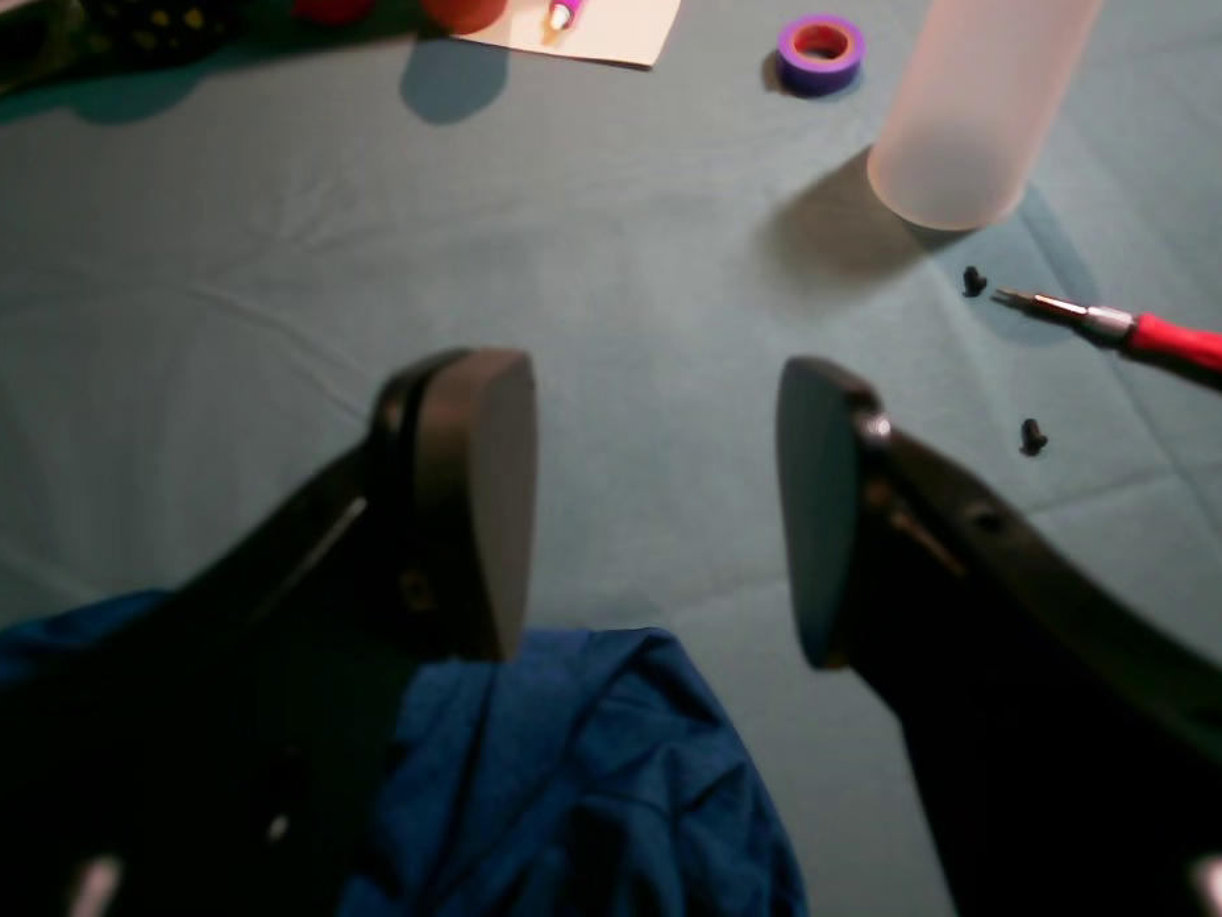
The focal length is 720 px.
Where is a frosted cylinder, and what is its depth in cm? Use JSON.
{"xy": [1009, 23], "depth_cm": 28.9}
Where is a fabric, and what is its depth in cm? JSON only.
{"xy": [576, 803], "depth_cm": 23.0}
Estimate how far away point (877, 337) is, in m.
0.343
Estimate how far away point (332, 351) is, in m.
0.355
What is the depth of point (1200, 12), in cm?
42.7
